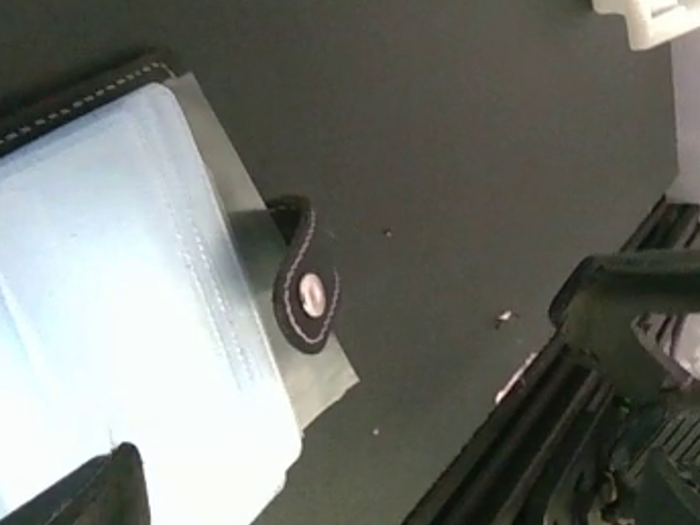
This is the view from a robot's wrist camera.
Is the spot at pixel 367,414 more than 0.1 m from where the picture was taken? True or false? true
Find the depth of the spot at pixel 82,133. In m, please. approximately 0.141 m
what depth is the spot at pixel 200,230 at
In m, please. approximately 0.164 m
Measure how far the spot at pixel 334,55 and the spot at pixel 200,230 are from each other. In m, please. approximately 0.080 m
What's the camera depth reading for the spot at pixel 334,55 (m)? approximately 0.219 m
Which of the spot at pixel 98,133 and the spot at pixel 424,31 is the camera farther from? the spot at pixel 424,31
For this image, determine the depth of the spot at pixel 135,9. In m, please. approximately 0.162 m
